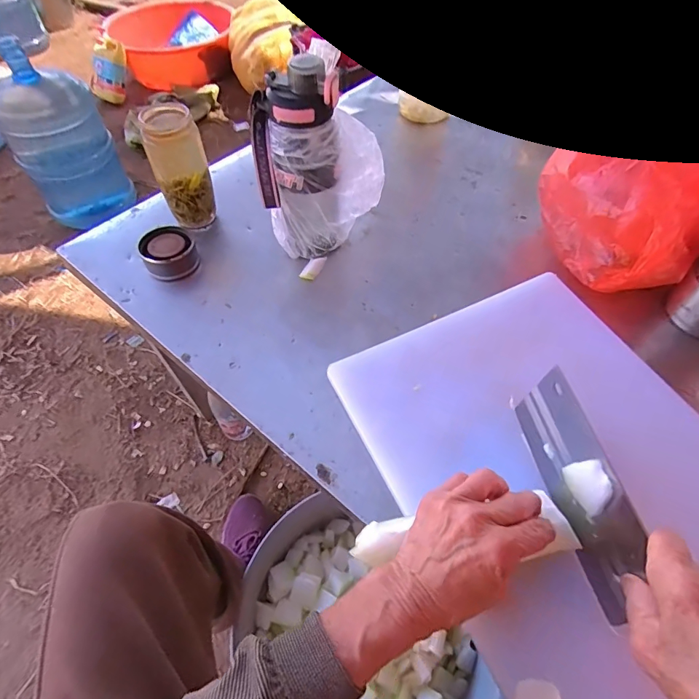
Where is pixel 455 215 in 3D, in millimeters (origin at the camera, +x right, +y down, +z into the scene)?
(157, -198, 637)

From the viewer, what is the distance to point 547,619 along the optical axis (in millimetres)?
344

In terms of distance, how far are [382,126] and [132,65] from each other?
5.834 ft

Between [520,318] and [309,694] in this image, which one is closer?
[309,694]

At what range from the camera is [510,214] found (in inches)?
25.52

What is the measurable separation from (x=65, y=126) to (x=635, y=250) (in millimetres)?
1446

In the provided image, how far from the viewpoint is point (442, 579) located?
0.292 metres

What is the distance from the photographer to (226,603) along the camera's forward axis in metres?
0.595

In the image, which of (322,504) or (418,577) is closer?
(418,577)

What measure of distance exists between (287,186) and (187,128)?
154mm

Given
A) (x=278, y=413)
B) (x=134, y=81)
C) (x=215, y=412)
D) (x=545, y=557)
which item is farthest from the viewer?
(x=134, y=81)

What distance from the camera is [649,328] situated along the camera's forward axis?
1.805ft

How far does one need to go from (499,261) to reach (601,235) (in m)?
0.124

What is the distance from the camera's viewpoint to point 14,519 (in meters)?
0.865

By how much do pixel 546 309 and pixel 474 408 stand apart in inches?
6.23

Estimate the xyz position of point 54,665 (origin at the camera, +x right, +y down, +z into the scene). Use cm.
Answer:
(-25.9, 27.7, 37.7)

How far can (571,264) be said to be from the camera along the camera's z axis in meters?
0.563

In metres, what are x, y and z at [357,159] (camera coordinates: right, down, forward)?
(0.009, -0.230, 0.518)

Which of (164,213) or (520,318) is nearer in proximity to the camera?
(520,318)

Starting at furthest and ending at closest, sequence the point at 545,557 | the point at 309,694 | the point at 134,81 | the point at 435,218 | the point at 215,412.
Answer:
the point at 134,81 > the point at 215,412 > the point at 435,218 > the point at 545,557 > the point at 309,694

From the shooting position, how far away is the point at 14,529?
858mm

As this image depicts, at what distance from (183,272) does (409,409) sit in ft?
1.118

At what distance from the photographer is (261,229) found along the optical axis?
0.637m
